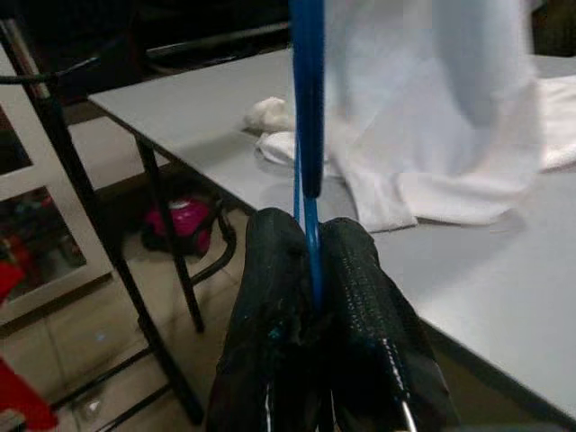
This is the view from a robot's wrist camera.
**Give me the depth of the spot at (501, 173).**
26.8 cm

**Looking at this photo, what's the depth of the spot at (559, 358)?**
18.7 cm

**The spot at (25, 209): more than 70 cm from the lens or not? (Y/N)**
Y

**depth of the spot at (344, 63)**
31.9 cm

